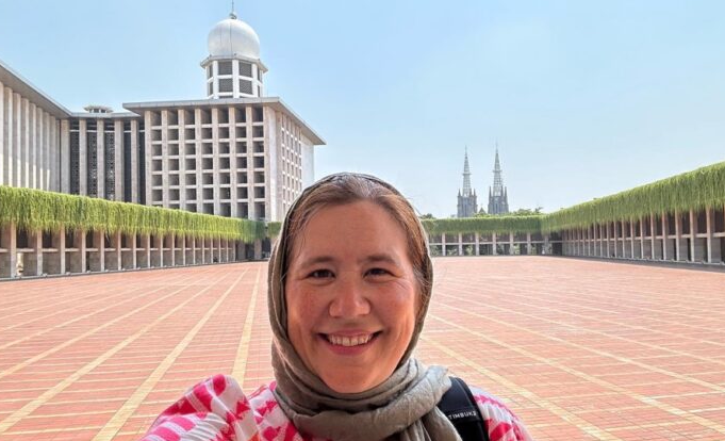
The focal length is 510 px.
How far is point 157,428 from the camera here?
0.87 metres

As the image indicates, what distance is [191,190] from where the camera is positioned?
173 ft

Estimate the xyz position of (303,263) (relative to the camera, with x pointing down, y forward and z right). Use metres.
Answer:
(0.09, 1.08, -0.12)

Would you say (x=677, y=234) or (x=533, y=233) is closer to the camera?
(x=677, y=234)

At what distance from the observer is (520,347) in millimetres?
6309

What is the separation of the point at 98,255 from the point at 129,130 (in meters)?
31.6

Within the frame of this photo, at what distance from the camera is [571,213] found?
141ft

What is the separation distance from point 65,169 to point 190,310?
50.1m

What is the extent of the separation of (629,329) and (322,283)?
24.7 ft

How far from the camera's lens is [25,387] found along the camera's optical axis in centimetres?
501

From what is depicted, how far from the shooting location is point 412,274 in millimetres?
1181

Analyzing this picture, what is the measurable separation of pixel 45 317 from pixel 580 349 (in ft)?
31.1

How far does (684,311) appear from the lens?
889 centimetres

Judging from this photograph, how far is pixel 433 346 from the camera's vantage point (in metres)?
6.56

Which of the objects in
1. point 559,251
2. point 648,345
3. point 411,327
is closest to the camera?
point 411,327

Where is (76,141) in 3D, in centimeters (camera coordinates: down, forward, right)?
(-821, 5371, -2971)

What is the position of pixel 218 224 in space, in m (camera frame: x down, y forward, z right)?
(0.32, 41.50, -11.67)

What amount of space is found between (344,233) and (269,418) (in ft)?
1.36

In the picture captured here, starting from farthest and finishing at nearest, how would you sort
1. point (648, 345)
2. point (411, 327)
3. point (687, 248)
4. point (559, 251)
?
point (559, 251), point (687, 248), point (648, 345), point (411, 327)

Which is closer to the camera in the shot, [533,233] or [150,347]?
[150,347]

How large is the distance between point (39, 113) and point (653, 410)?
55.8m

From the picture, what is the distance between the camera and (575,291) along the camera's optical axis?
13204 mm

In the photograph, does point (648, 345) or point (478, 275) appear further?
point (478, 275)
